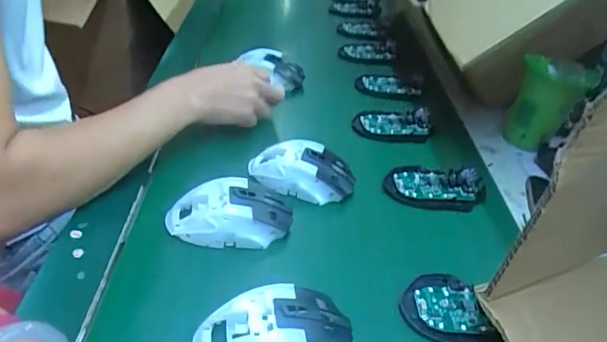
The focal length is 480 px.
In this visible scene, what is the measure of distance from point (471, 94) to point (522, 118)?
7.5 cm

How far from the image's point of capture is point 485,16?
685mm

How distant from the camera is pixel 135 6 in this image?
879mm

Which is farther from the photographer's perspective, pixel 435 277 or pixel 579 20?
pixel 579 20

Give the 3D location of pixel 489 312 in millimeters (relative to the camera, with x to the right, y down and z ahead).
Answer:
(145, 110, 372)

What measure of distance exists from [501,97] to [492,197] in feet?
0.719

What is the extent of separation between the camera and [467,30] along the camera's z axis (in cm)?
66.5

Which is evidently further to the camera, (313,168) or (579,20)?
(579,20)

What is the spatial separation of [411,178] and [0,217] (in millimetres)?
401

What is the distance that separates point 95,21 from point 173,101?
55.8 centimetres

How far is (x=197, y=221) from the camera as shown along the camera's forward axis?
43.0 cm

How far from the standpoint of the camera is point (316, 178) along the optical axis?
498 millimetres

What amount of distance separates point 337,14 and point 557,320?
804 mm

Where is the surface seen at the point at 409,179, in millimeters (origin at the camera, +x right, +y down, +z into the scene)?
(121, 10, 544)

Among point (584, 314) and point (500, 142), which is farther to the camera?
point (500, 142)

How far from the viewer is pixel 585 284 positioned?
417mm

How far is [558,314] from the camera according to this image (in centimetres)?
39.1

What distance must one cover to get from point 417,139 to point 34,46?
0.505 m

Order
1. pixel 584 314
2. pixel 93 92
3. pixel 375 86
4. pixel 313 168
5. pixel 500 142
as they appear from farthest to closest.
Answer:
pixel 93 92, pixel 375 86, pixel 500 142, pixel 313 168, pixel 584 314

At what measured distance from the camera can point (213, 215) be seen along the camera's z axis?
0.432 m

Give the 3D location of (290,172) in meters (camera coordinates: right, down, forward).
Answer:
(-0.014, 0.002, 0.498)

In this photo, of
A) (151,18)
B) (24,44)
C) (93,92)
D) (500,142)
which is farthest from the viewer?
(93,92)

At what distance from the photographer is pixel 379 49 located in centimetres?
81.8
